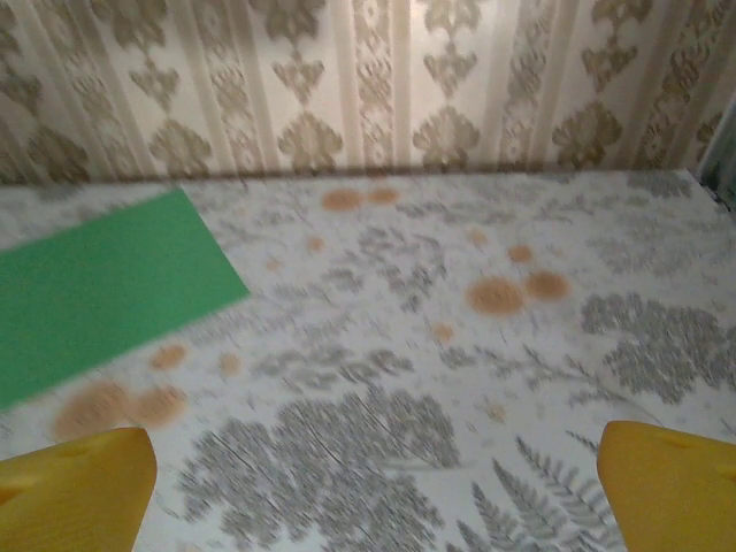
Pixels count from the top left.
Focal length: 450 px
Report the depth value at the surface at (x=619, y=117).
Somewhere near 43.9 cm.
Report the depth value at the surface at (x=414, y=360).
Somewhere near 29.7 cm.
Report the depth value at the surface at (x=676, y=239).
Somewhere near 36.9 cm.
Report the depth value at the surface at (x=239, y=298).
Somewhere near 34.8 cm.
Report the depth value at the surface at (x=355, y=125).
Somewhere near 45.2 cm.
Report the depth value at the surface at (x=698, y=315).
Somewhere near 31.0 cm.
